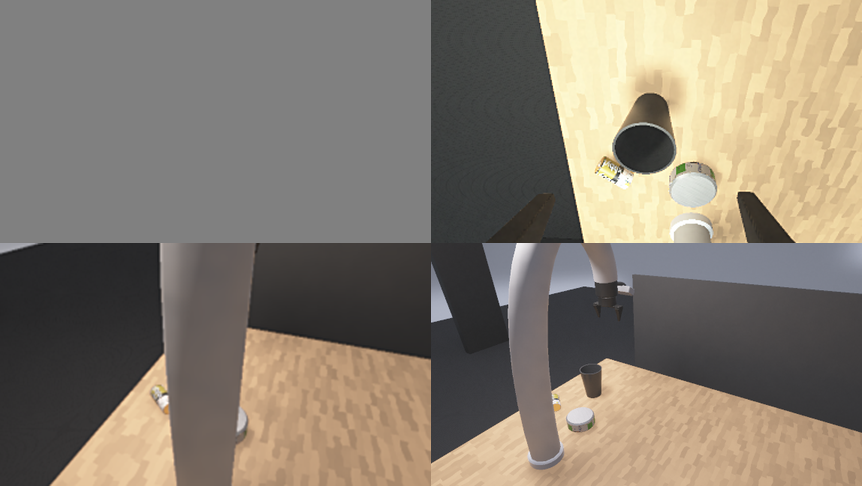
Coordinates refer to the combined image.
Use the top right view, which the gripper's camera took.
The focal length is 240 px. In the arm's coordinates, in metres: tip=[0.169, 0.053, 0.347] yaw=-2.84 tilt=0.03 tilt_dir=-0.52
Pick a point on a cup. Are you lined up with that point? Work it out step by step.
Cup: at (645, 140)
Going straight down, the gripper lands at: (663, 46)
Offset right in the image ≈ -0.027 m
Offset up in the image ≈ -0.126 m
Image right, in the arm's axes = (cos(yaw), sin(yaw)) = (cos(-2.84), sin(-2.84)) = (-0.955, -0.297)
Image up, in the arm's axes = (-sin(yaw), cos(yaw)) = (0.297, -0.955)
Move = offset right × image right + offset up × image up = -0.027 × (-0.955, -0.297) + (-0.126) × (0.297, -0.955) = (-0.012, 0.128) m
Target = tip + move = (0.169, 0.053) + (-0.012, 0.128) = (0.157, 0.181) m
Length of the move = √((-0.012)² + 0.128²) = 0.129 m
Lined up (within 0.02 m)? 0.129 ≥ 0.02, so no
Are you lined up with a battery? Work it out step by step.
Battery: at (613, 173)
Going straight down, the gripper lands at: (663, 46)
Offset right in the image ≈ -0.088 m
Offset up in the image ≈ -0.206 m
Image right, in the arm's axes = (cos(yaw), sin(yaw)) = (cos(-2.84), sin(-2.84)) = (-0.955, -0.297)
Image up, in the arm's axes = (-sin(yaw), cos(yaw)) = (0.297, -0.955)
Move = offset right × image right + offset up × image up = -0.088 × (-0.955, -0.297) + (-0.206) × (0.297, -0.955) = (0.023, 0.223) m
Target = tip + move = (0.169, 0.053) + (0.023, 0.223) = (0.192, 0.276) m
Length of the move = √(0.023² + 0.223²) = 0.224 m
Lined up (within 0.02 m)? 0.224 ≥ 0.02, so no
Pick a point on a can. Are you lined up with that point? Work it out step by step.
Can: at (692, 184)
Going straight down, the gripper lands at: (663, 46)
Offset right in the image ≈ 0.046 m
Offset up in the image ≈ -0.226 m
Image right, in the arm's axes = (cos(yaw), sin(yaw)) = (cos(-2.84), sin(-2.84)) = (-0.955, -0.297)
Image up, in the arm's axes = (-sin(yaw), cos(yaw)) = (0.297, -0.955)
Move = offset right × image right + offset up × image up = 0.046 × (-0.955, -0.297) + (-0.226) × (0.297, -0.955) = (-0.111, 0.202) m
Target = tip + move = (0.169, 0.053) + (-0.111, 0.202) = (0.058, 0.255) m
Length of the move = √((-0.111)² + 0.202²) = 0.230 m
Lined up (within 0.02 m)? 0.230 ≥ 0.02, so no
